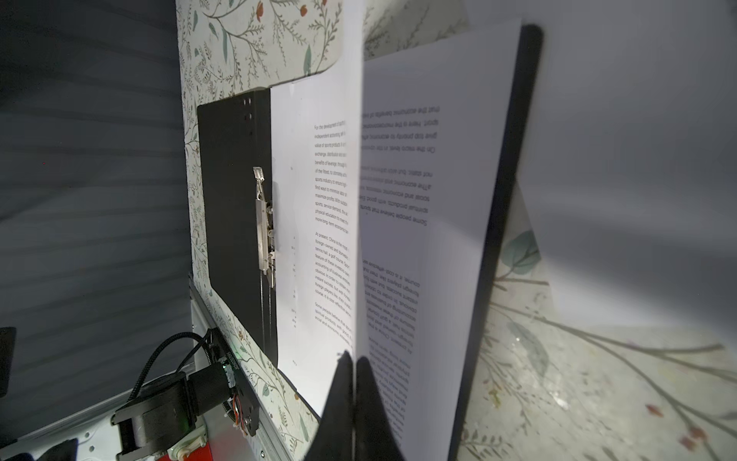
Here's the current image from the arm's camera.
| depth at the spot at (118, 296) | 0.577 m |
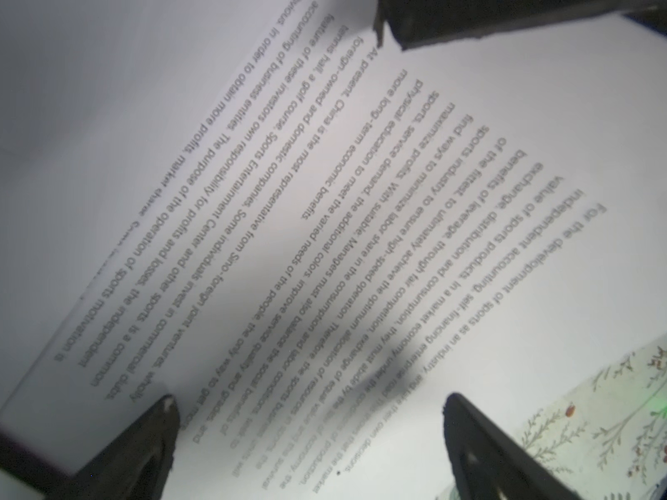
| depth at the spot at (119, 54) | 0.082 m |
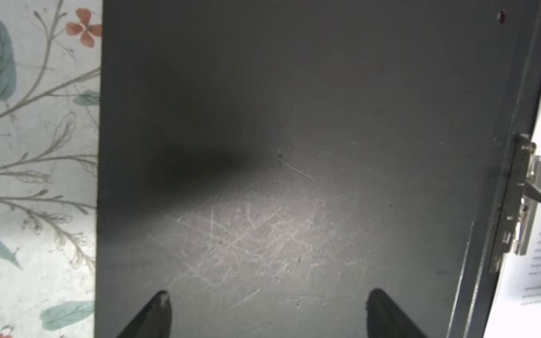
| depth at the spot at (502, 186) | 0.199 m |
